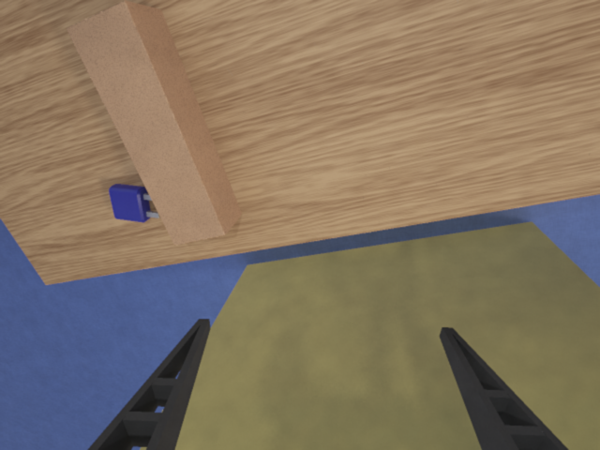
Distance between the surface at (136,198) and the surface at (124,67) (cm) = 14.5
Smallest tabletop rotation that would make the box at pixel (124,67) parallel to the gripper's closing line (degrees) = 71
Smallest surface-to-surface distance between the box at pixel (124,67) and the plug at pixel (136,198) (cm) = 2.6
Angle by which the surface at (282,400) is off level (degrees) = 90
